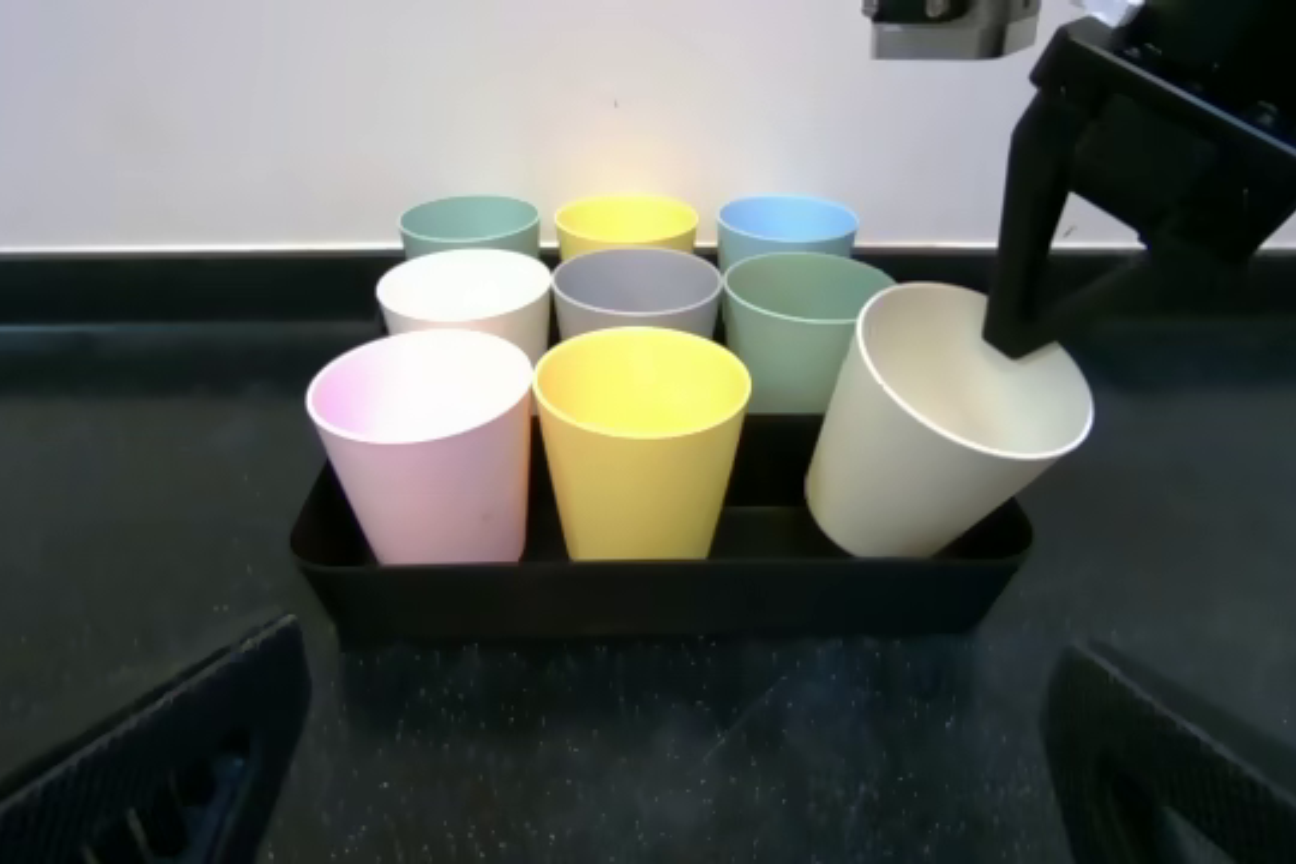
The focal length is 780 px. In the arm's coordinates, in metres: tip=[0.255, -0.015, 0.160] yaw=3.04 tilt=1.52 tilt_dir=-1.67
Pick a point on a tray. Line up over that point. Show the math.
Tray: at (654, 589)
Going straight down, the gripper lands: below the image
Offset right in the image ≈ -0.002 m
Offset up in the image ≈ 0.139 m
Image right, in the arm's axes = (cos(yaw), sin(yaw)) = (cos(3.04), sin(3.04)) = (-0.995, 0.101)
Image up, in the arm's axes = (-sin(yaw), cos(yaw)) = (-0.101, -0.995)
Move = offset right · image right + offset up · image up = -0.002 · (-0.995, 0.101) + 0.139 · (-0.101, -0.995) = (-0.012, -0.139) m
Goal = tip + move = (0.255, -0.015) + (-0.012, -0.139) = (0.243, -0.154) m
Length of the move = √((-0.012)² + (-0.139)²) = 0.140 m
Lined up before moving (within 0.02 m)? 0.140 ≥ 0.02, so no
